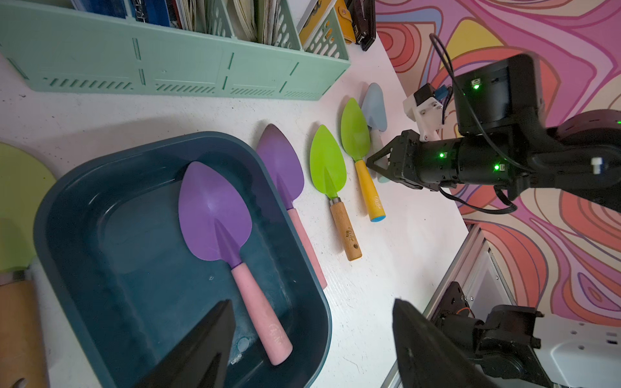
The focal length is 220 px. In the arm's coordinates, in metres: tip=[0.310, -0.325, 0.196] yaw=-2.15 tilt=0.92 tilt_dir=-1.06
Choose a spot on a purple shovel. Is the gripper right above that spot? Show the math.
Purple shovel: pixel (214, 216)
Spot straight below the gripper: (227, 284)
Error right in the picture ~ -0.024 m
Error up in the picture ~ 0.069 m
Picture right, in the arm's axes = (cos(yaw), sin(yaw)) = (cos(-2.15), sin(-2.15)) = (-0.547, -0.837)
Picture up, in the arm's axes = (-sin(yaw), cos(yaw)) = (0.837, -0.547)
Move = error right * picture right + error up * picture up = -0.024 * (-0.547, -0.837) + 0.069 * (0.837, -0.547) = (0.071, -0.018) m
Target = tip + move = (0.310, -0.325) + (0.071, -0.018) = (0.381, -0.343) m
Length of the move = sqrt(0.071**2 + (-0.018)**2) = 0.073 m
Lined up (within 0.02 m)? 0.073 >= 0.02, so no
